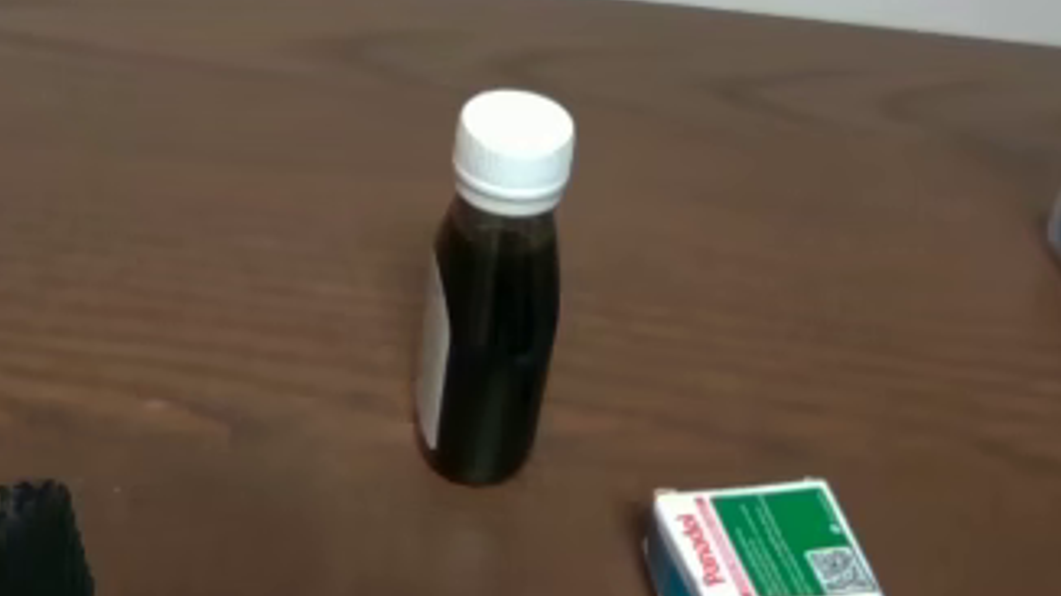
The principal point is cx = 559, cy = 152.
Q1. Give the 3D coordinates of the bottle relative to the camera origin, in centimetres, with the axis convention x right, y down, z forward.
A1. [-1.7, 4.2, 27.9]

